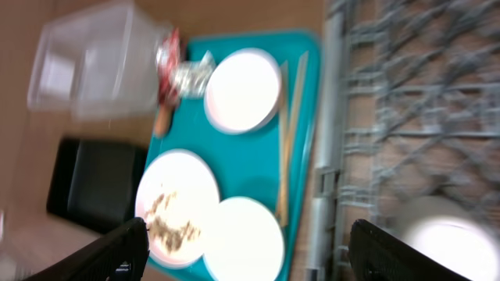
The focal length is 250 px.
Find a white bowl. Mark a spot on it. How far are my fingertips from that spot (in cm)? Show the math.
Where the fingertips would meet: at (247, 232), depth ≈ 9.5 cm
White bowl: at (244, 87), depth ≈ 38.1 cm
Forward = object depth − fingertip depth = 38.1 − 9.5 = 28.6 cm
Right of the fingertips ≈ -0.5 cm
Down from the fingertips ≈ -11.4 cm
Straight-line distance = √(forward² + right² + down²) = √(28.6² + (-0.5)² + (-11.4)²) = 30.8 cm
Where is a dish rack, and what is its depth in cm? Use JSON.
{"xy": [416, 141], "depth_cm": 29.0}
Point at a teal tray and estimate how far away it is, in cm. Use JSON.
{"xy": [240, 155], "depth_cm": 40.4}
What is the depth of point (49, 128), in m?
0.709
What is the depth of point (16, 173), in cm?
75.5
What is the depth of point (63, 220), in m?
0.573
